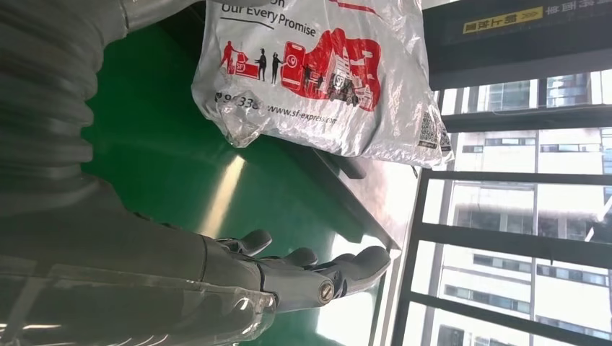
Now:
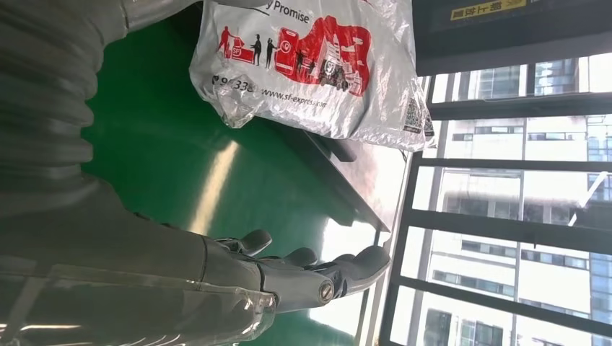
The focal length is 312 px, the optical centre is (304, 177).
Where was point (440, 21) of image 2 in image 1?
[453, 34]
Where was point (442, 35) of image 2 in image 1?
[454, 48]
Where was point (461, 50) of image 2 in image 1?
[474, 63]
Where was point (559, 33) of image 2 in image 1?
[578, 45]
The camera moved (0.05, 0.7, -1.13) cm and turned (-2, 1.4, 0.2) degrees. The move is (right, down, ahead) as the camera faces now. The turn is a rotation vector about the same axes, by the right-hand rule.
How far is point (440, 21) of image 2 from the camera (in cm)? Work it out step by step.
Match in image 1: (453, 34)
Lens distortion: small
Without the rotation = (453, 34) rotated by (2, -1.4, -0.2) degrees = (446, 22)
Parallax in x = 446 - 440 = 6 px, too small to triangulate
Estimated depth: about 44.6 cm
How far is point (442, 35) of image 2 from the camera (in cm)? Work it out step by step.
Match in image 1: (454, 48)
Lens distortion: small
Without the rotation = (454, 48) rotated by (2, -1.4, -0.2) degrees = (446, 36)
Parallax in x = 446 - 442 = 4 px, too small to triangulate
Estimated depth: about 43.9 cm
